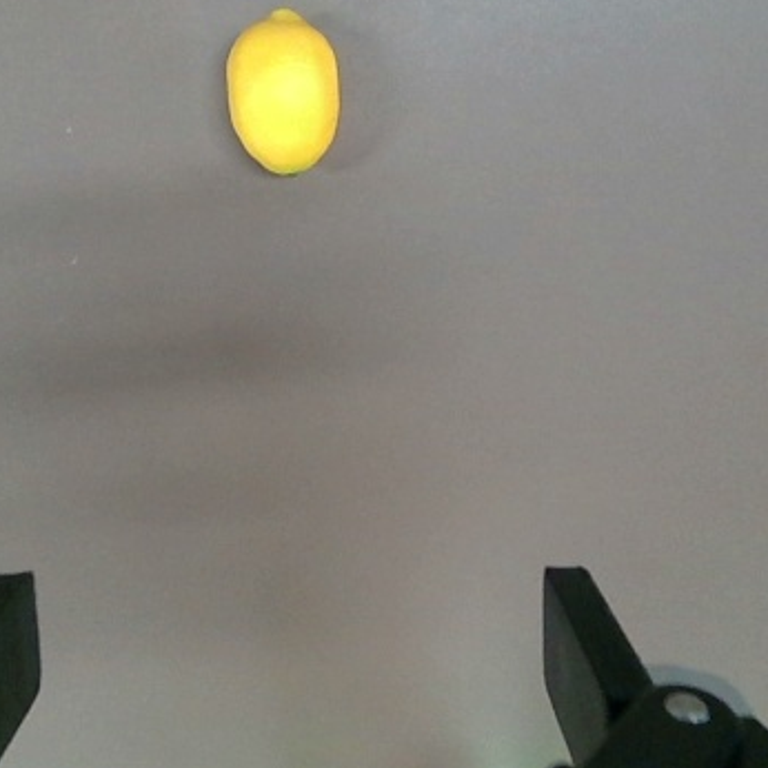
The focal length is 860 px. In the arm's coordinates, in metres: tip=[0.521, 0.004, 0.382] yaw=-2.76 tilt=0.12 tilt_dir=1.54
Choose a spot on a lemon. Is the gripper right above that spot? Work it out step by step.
Lemon: at (285, 103)
Spot straight below the gripper: (354, 228)
Error right in the image ≈ -0.034 m
Error up in the image ≈ 0.079 m
Image right, in the arm's axes = (cos(yaw), sin(yaw)) = (cos(-2.76), sin(-2.76)) = (-0.928, -0.372)
Image up, in the arm's axes = (-sin(yaw), cos(yaw)) = (0.372, -0.928)
Move = error right · image right + error up · image up = -0.034 · (-0.928, -0.372) + 0.079 · (0.372, -0.928) = (0.061, -0.061) m
Goal = tip + move = (0.521, 0.004) + (0.061, -0.061) = (0.582, -0.057) m
Distance to move = √(0.061² + (-0.061)²) = 0.086 m
Lined up (within 0.02 m)? 0.086 ≥ 0.02, so no
